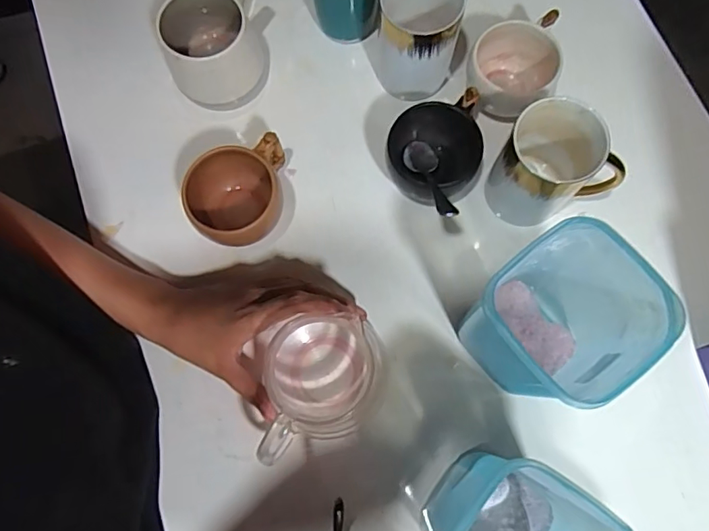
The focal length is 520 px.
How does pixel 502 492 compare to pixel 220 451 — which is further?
pixel 220 451

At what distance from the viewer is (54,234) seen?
0.406m

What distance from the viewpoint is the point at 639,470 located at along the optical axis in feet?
1.402

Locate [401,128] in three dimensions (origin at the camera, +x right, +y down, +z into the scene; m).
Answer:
(0.042, -0.123, 0.463)

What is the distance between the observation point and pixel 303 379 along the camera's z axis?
0.448 m

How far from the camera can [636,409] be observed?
0.427 m

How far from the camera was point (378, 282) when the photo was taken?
46.3 centimetres

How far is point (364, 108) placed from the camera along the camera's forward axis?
1.697ft

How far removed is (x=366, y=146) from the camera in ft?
1.648

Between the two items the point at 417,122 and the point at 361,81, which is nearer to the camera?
the point at 417,122

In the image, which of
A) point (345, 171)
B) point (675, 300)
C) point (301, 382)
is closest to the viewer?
point (675, 300)

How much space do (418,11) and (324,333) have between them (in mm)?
306

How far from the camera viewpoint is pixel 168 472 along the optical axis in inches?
17.04

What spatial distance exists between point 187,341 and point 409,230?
0.216 metres

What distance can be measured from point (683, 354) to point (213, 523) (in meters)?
0.407

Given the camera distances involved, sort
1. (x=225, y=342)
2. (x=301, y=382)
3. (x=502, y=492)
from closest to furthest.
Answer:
(x=502, y=492)
(x=225, y=342)
(x=301, y=382)

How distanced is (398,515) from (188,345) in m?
0.219

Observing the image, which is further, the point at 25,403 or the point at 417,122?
the point at 417,122

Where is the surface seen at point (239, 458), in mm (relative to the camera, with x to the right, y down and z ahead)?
(-97, 162, 433)

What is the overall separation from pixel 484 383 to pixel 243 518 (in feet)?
0.752

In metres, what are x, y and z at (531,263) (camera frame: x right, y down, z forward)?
(0.140, -0.002, 0.412)

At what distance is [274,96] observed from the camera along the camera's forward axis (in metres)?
0.529

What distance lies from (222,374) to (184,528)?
0.132 metres
